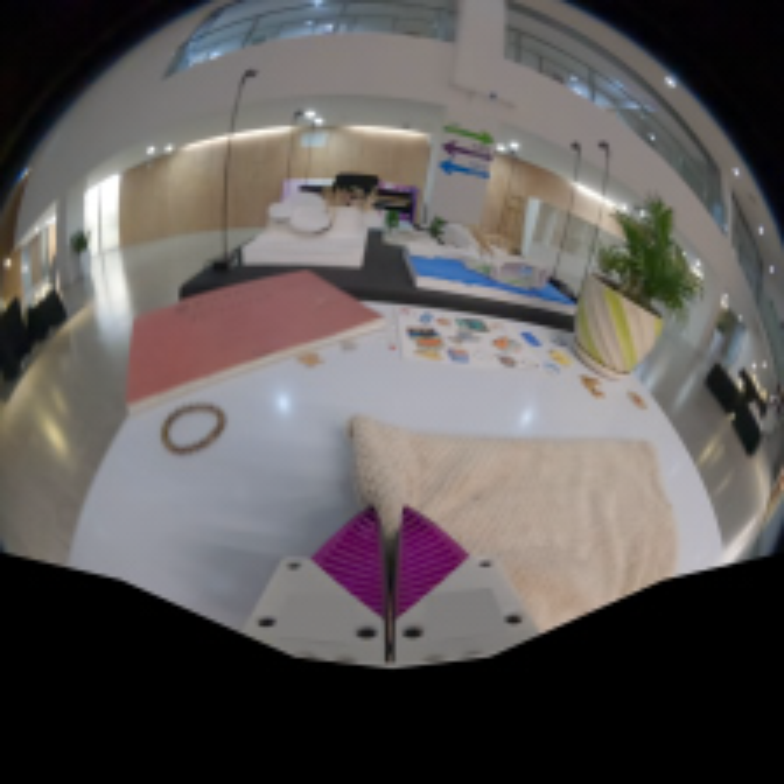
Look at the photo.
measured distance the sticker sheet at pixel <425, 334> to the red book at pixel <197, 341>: 0.332 metres
